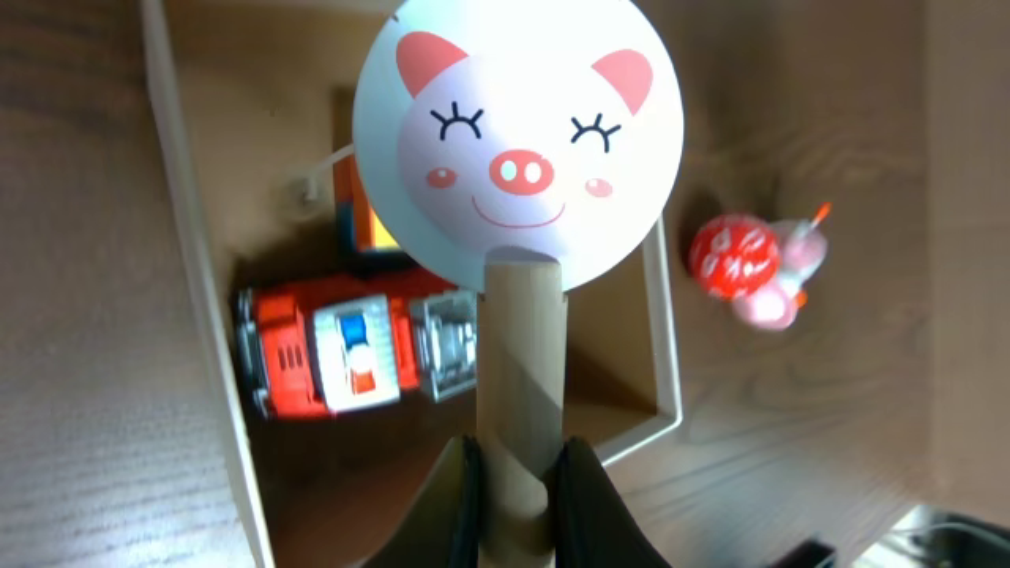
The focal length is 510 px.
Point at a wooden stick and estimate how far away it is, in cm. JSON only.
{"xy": [524, 306], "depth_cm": 8.1}
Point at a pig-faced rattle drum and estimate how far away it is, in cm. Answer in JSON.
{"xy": [521, 115], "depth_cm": 8.8}
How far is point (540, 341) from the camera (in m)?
0.08
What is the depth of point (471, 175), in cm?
8.9
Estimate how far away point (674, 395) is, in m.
0.24
